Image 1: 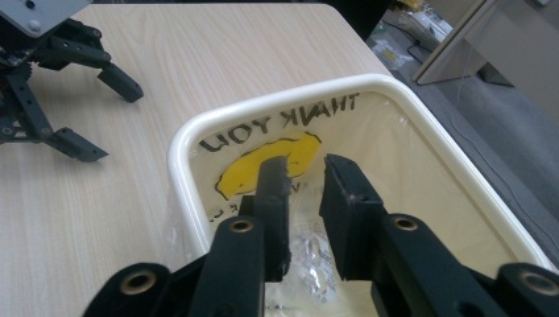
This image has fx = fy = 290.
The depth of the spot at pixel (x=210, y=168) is 0.17 metres.
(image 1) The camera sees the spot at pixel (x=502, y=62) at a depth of 1.26 metres.
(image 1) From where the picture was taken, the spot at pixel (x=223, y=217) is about 0.24 metres away.
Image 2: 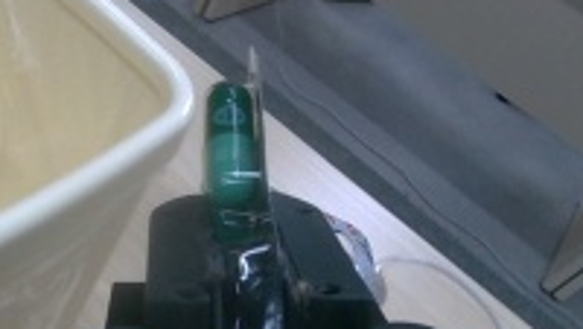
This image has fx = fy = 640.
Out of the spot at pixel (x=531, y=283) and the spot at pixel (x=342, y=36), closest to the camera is the spot at pixel (x=531, y=283).
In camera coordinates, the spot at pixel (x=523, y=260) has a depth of 1.69 metres.
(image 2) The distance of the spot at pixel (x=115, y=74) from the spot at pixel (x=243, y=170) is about 0.14 metres.
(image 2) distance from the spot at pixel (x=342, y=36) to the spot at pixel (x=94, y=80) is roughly 1.92 metres
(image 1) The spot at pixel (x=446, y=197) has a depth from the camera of 0.18 metres.
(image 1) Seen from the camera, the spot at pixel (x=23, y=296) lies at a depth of 0.20 metres.
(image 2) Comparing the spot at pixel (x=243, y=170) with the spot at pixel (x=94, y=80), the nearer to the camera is the spot at pixel (x=243, y=170).
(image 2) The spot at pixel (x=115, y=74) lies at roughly 0.23 metres from the camera.
